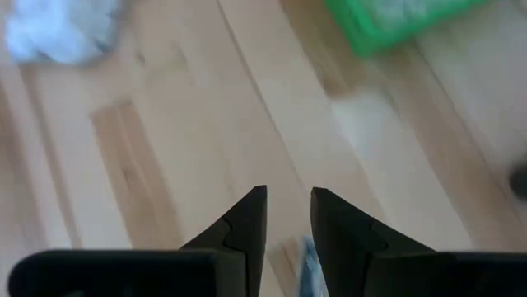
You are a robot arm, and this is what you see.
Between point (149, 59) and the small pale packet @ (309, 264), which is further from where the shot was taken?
Point (149, 59)
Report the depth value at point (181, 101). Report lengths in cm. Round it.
21 cm
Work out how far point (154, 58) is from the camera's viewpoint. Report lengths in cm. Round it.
22 cm
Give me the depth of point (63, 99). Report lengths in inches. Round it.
9 in
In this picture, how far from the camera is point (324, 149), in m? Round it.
0.19 m
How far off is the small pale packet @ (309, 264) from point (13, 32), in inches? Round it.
11 in
